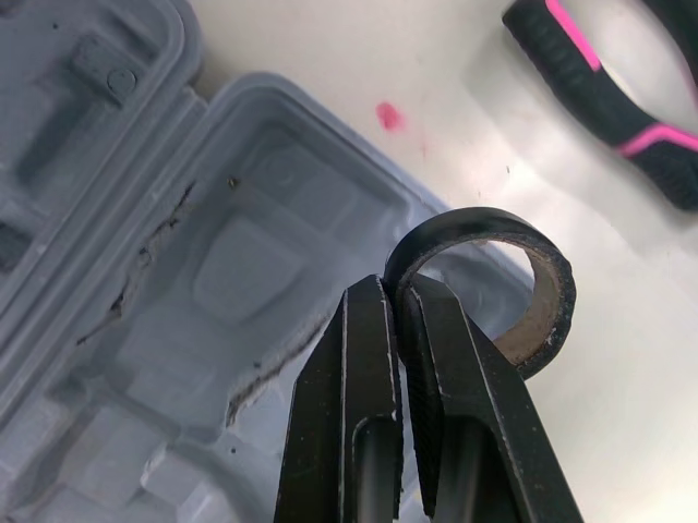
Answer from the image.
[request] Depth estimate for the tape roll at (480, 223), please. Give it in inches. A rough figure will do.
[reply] 3 in
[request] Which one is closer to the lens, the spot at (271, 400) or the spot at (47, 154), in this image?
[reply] the spot at (47, 154)
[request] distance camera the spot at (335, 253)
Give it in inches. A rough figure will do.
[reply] 5 in
